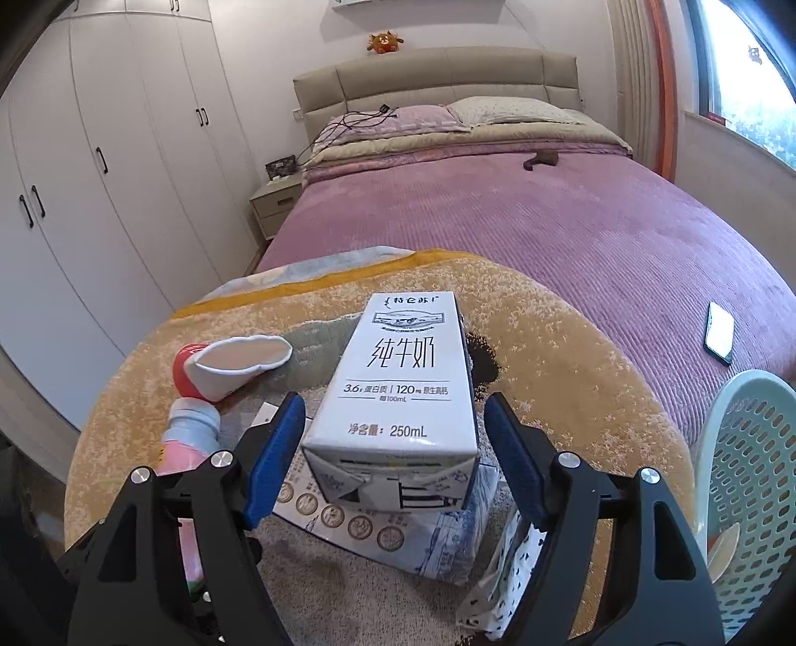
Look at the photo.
**Question:** Seen in the photo, is the bottle positioned left or right of the white milk carton at pixel (398, 388)?
**Answer:** Left

**Question:** So the gripper opens to 3 centimetres. Is the white milk carton at pixel (398, 388) too wide for it? Yes or no?
**Answer:** Yes

